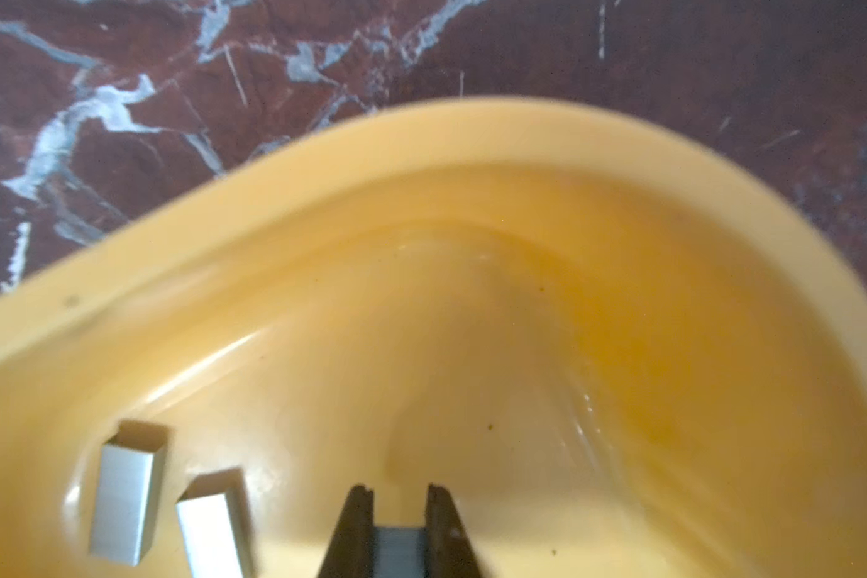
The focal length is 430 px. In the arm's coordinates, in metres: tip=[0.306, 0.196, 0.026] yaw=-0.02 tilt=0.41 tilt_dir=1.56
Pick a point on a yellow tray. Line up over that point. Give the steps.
Yellow tray: at (524, 275)
Spot straight below the gripper: (388, 506)
Offset right in the image: about 0.033 m
Offset up in the image: about 0.047 m
Image right, in the arm's axes = (cos(yaw), sin(yaw)) = (cos(-0.02), sin(-0.02)) = (1.000, -0.020)
Image up, in the arm's axes = (-sin(yaw), cos(yaw)) = (0.020, 1.000)
Move = offset right * image right + offset up * image up = 0.033 * (1.000, -0.020) + 0.047 * (0.020, 1.000) = (0.034, 0.046) m
New position = tip + move = (0.306, 0.196) + (0.034, 0.046) = (0.340, 0.242) m
Distance to move = sqrt(0.034^2 + 0.046^2) = 0.057 m
Lined up to begin with (within 0.02 m)? 0.057 >= 0.02, so no
